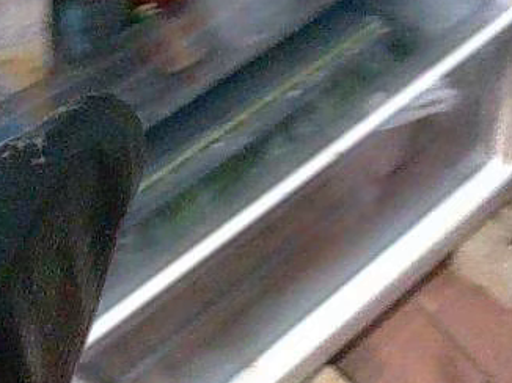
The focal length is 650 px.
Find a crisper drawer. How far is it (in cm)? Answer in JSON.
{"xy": [225, 264], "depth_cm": 52.2}
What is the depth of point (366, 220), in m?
0.69
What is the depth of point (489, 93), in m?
0.67
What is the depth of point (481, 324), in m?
0.80
